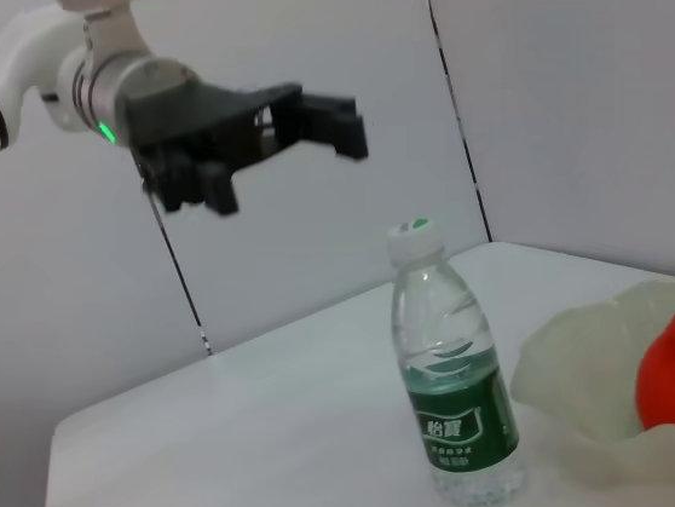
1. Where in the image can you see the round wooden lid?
I don't see any round wooden lid in this image.
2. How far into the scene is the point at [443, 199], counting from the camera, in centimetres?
about 96.6 cm
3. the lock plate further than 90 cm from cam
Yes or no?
I can't find the lock plate in this picture.
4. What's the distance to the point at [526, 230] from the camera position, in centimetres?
about 91.2 cm
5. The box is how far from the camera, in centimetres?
I don't see the box anywhere in the frame.
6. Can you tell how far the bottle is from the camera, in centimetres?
about 42.5 cm
